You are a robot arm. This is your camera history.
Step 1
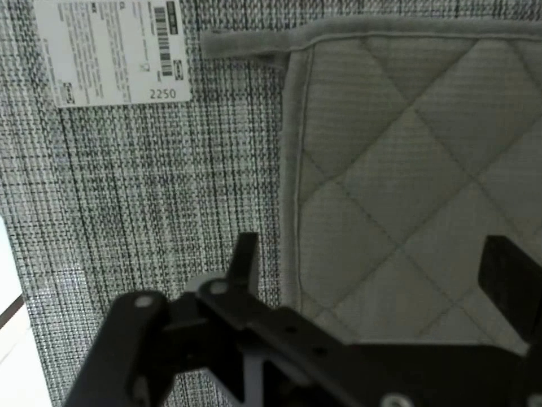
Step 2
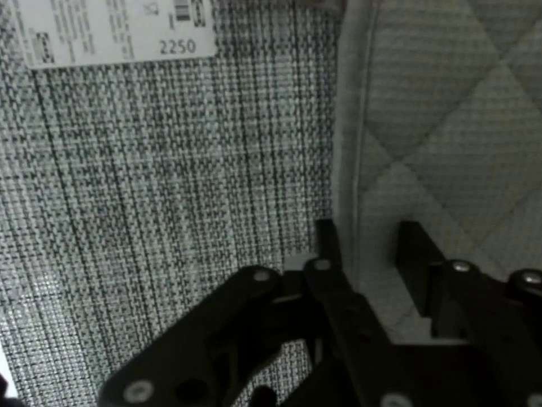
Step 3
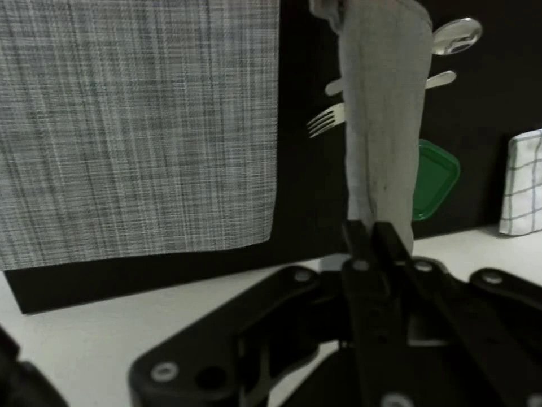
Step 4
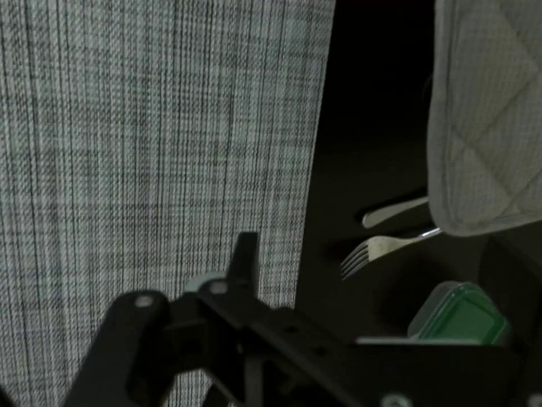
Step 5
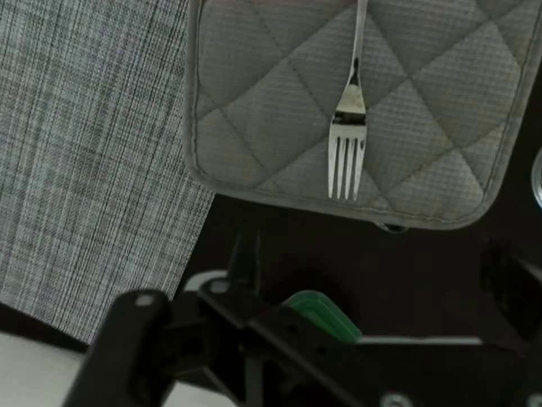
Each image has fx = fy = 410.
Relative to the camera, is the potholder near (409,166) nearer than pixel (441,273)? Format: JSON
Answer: {"answer": true}
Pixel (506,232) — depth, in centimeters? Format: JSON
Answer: {"answer_cm": 37.1}
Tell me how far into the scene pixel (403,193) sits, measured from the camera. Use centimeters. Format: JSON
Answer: {"answer_cm": 26.5}
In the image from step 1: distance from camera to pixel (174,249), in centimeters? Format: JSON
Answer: {"answer_cm": 21.5}
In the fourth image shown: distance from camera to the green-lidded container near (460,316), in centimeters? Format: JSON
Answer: {"answer_cm": 37.2}
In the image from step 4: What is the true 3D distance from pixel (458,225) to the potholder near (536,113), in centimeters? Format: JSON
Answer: {"answer_cm": 7.3}
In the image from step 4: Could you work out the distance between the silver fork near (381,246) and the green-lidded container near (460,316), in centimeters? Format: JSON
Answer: {"answer_cm": 10.3}
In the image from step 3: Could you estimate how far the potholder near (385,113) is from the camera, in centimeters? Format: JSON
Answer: {"answer_cm": 14.8}
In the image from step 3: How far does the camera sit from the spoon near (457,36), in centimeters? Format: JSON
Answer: {"answer_cm": 41.6}
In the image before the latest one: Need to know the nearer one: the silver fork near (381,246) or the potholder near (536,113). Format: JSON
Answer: {"answer": "potholder"}
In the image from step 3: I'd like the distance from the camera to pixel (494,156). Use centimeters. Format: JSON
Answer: {"answer_cm": 52.0}
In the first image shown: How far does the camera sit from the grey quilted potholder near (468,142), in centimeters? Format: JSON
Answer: {"answer_cm": 21.4}
